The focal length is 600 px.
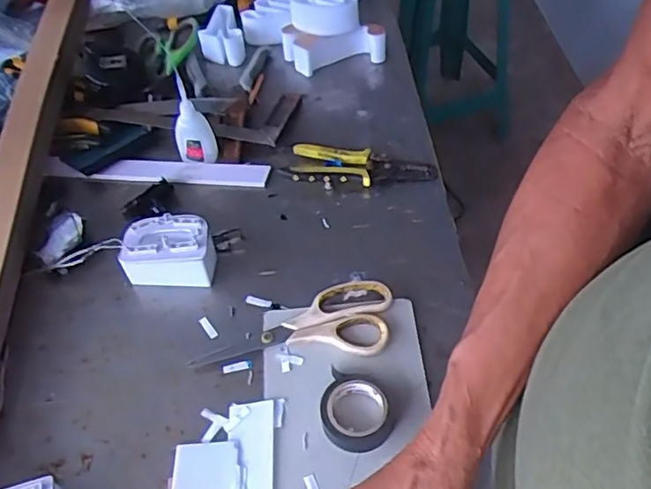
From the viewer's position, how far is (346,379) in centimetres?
49.8

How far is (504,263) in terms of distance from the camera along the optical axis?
14.67 inches

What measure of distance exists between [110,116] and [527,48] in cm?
153.5

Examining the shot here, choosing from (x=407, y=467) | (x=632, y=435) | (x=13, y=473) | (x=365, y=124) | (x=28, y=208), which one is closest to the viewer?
(x=632, y=435)

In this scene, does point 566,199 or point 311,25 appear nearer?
point 566,199

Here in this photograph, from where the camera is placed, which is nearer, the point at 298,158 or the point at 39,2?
the point at 298,158

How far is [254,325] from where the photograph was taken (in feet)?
1.850

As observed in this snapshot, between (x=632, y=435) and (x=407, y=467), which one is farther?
(x=407, y=467)

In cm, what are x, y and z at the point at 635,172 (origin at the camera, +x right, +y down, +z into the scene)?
(18.8, -4.4, 36.4)

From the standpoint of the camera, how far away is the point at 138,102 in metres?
0.774

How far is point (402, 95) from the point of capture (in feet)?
2.588

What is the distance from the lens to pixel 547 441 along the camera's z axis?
290mm

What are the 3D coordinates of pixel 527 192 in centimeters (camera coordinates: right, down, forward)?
(12.8, -3.3, 38.2)

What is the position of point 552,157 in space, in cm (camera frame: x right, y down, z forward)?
(14.3, -5.5, 37.8)

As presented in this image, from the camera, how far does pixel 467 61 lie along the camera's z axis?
2020 millimetres

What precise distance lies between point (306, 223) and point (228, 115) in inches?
7.77

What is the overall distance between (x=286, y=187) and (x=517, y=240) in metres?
0.341

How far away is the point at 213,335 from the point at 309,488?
17.0cm

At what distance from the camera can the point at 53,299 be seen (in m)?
0.601

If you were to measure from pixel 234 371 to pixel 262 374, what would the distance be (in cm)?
2.7

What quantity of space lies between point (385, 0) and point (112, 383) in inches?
35.14

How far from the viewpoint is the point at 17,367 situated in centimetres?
55.2

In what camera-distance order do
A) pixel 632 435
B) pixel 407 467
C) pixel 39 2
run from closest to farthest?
pixel 632 435, pixel 407 467, pixel 39 2
